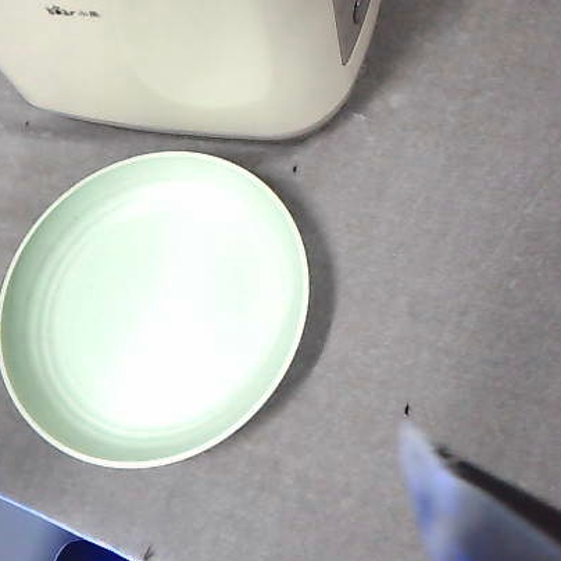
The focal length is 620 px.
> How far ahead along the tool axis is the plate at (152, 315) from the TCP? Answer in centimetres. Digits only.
24.9
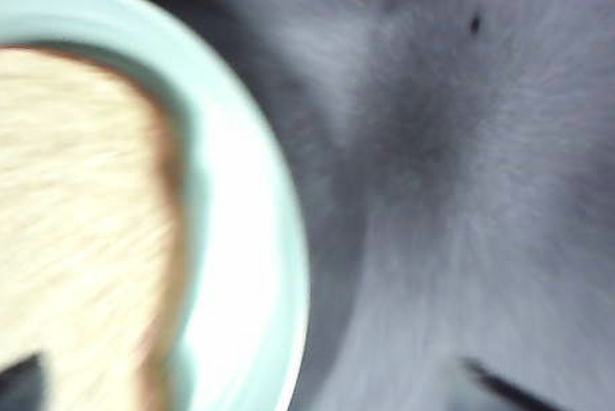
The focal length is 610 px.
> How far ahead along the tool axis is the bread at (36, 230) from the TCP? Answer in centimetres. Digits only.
7.1
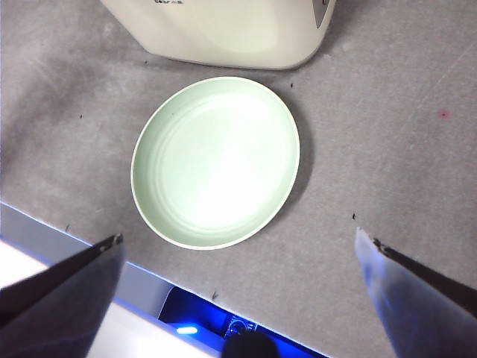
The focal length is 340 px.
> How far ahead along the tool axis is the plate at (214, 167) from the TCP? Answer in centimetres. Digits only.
24.6
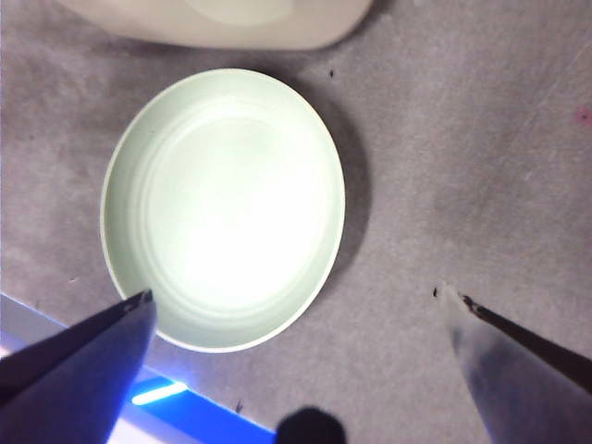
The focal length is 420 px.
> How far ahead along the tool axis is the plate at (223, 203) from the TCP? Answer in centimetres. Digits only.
18.1
